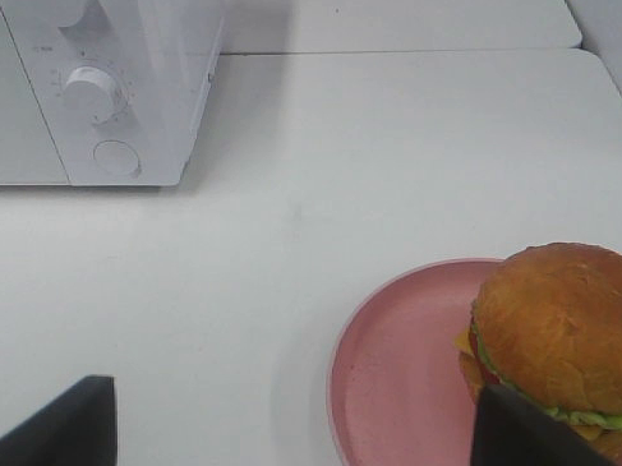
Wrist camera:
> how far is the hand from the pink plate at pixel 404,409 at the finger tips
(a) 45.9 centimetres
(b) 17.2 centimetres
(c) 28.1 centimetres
(c)
